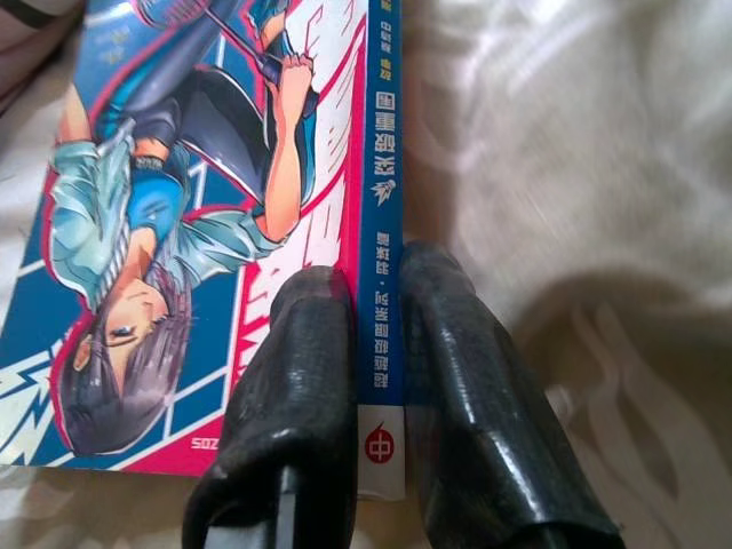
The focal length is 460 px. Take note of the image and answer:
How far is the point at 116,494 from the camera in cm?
13.8

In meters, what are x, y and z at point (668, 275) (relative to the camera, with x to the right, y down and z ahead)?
(0.059, 0.001, 0.086)

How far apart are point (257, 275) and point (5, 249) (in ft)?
0.464

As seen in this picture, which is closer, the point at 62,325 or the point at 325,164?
the point at 325,164

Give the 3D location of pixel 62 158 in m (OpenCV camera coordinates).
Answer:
(-0.121, -0.045, 0.184)

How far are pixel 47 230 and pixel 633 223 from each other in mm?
190

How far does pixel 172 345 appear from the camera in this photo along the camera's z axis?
13.7 cm

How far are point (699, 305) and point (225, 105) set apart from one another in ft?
0.494

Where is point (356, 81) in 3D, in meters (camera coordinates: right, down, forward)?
(-0.001, -0.051, 0.124)

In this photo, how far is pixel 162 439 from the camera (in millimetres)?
127

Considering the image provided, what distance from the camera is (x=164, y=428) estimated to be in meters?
0.128

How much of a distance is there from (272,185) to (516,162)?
0.073 metres

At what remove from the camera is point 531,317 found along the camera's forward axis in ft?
0.306

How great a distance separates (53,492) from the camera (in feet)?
0.479

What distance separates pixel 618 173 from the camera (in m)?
0.091

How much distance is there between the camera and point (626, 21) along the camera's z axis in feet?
0.325

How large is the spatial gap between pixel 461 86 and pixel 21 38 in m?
0.254

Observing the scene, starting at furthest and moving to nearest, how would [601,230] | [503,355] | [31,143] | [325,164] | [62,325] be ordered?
[31,143] → [62,325] → [325,164] → [601,230] → [503,355]

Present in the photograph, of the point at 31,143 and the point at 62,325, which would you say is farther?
the point at 31,143

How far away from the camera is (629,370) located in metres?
0.090

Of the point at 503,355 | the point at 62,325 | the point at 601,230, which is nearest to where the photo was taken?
the point at 503,355
